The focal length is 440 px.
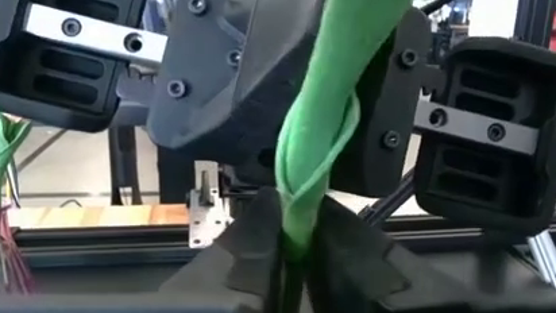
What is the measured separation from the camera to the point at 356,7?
5.7 cm

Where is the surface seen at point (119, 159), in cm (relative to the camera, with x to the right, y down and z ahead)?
(-78.3, 1.6, 211.7)

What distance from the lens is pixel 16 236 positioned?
22.51 inches

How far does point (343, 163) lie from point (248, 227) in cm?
4.8

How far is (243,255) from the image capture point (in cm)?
7.0

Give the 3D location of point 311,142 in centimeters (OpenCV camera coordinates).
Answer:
(0.5, -0.2, 7.4)

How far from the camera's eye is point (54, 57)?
0.450 ft

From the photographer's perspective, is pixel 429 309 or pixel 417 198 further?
pixel 417 198

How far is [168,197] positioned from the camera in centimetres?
92.9

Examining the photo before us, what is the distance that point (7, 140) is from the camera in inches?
13.14

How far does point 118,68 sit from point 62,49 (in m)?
0.020

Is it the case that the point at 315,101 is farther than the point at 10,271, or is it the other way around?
the point at 10,271

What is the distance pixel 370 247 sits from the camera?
7.4 cm

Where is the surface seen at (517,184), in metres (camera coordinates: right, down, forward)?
(0.083, 0.009, 0.157)

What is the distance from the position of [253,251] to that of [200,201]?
2.060 ft

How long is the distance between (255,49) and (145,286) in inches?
18.77

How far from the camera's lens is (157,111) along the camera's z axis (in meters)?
0.118

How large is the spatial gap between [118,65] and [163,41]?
0.019 meters

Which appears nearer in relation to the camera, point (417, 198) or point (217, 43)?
point (217, 43)

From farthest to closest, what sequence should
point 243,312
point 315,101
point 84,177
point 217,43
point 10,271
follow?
1. point 84,177
2. point 10,271
3. point 217,43
4. point 315,101
5. point 243,312

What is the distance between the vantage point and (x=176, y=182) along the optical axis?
918 millimetres

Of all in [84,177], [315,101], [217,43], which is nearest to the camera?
[315,101]
